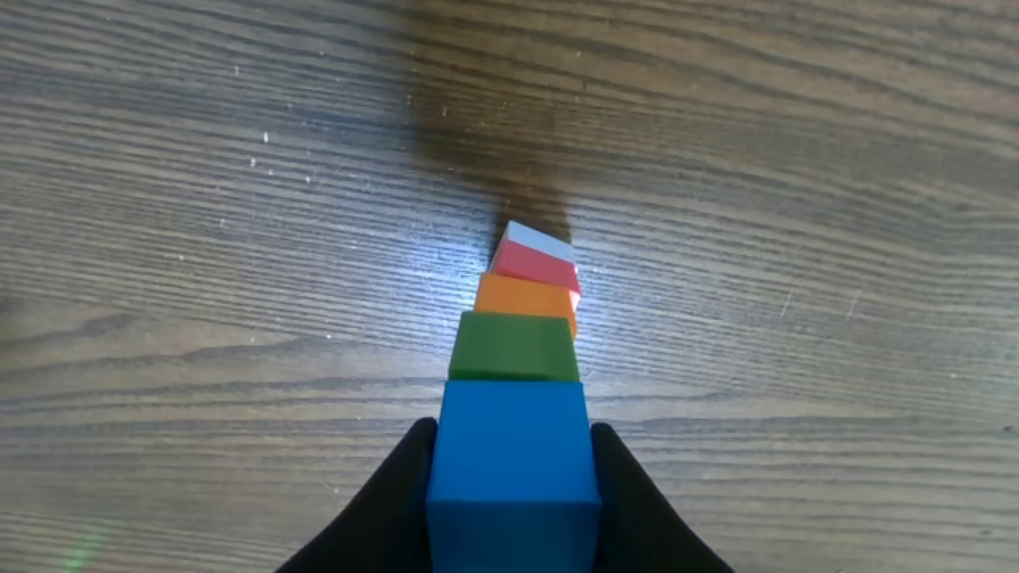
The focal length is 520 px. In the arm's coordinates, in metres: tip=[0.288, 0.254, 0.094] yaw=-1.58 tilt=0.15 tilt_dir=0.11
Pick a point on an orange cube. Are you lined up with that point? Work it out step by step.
Orange cube: pixel (526, 298)
Where the gripper would land: (508, 452)
Gap right in the picture ~ 0.003 m
Gap up in the picture ~ 0.012 m
Picture right, in the arm's axes = (cos(yaw), sin(yaw)) = (cos(-1.58), sin(-1.58)) = (-0.009, -1.000)
Picture up, in the arm's axes = (-sin(yaw), cos(yaw)) = (1.000, -0.009)
Move = gap right * picture right + gap up * picture up = 0.003 * (-0.009, -1.000) + 0.012 * (1.000, -0.009) = (0.012, -0.003) m
Goal = tip + move = (0.288, 0.254) + (0.012, -0.003) = (0.300, 0.251) m
Distance to move = sqrt(0.012**2 + (-0.003)**2) = 0.012 m
Lined up (within 0.02 m)? 0.012 < 0.02, so yes
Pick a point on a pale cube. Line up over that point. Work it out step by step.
Pale cube: pixel (537, 244)
Where the gripper would land: (508, 452)
Gap right in the picture ~ 0.007 m
Gap up in the picture ~ 0.016 m
Picture right, in the arm's axes = (cos(yaw), sin(yaw)) = (cos(-1.58), sin(-1.58)) = (-0.009, -1.000)
Picture up, in the arm's axes = (-sin(yaw), cos(yaw)) = (1.000, -0.009)
Move = gap right * picture right + gap up * picture up = 0.007 * (-0.009, -1.000) + 0.016 * (1.000, -0.009) = (0.016, -0.007) m
Goal = tip + move = (0.288, 0.254) + (0.016, -0.007) = (0.304, 0.247) m
Distance to move = sqrt(0.016**2 + (-0.007)**2) = 0.017 m
Lined up before the move (within 0.02 m)? 0.017 < 0.02, so yes
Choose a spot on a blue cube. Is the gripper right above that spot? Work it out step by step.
Blue cube: pixel (513, 484)
Where the gripper would land: (508, 452)
Gap right in the picture ~ 0.002 m
Gap up in the picture ~ 0.008 m, after correcting for the viewing angle (in raw pixels, the point is below the landing spot)
Picture right, in the arm's axes = (cos(yaw), sin(yaw)) = (cos(-1.58), sin(-1.58)) = (-0.009, -1.000)
Picture up, in the arm's axes = (-sin(yaw), cos(yaw)) = (1.000, -0.009)
Move = gap right * picture right + gap up * picture up = 0.002 * (-0.009, -1.000) + 0.008 * (1.000, -0.009) = (0.008, -0.002) m
Goal = tip + move = (0.288, 0.254) + (0.008, -0.002) = (0.296, 0.252) m
Distance to move = sqrt(0.008**2 + (-0.002)**2) = 0.008 m
Lined up (within 0.02 m)? 0.008 < 0.02, so yes
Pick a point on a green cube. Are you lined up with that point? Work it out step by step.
Green cube: pixel (513, 349)
Where the gripper would land: (508, 452)
Gap right in the picture ~ 0.001 m
Gap up in the picture ~ 0.012 m
Picture right, in the arm's axes = (cos(yaw), sin(yaw)) = (cos(-1.58), sin(-1.58)) = (-0.009, -1.000)
Picture up, in the arm's axes = (-sin(yaw), cos(yaw)) = (1.000, -0.009)
Move = gap right * picture right + gap up * picture up = 0.001 * (-0.009, -1.000) + 0.012 * (1.000, -0.009) = (0.012, -0.001) m
Goal = tip + move = (0.288, 0.254) + (0.012, -0.001) = (0.300, 0.253) m
Distance to move = sqrt(0.012**2 + (-0.001)**2) = 0.012 m
Lined up (within 0.02 m)? 0.012 < 0.02, so yes
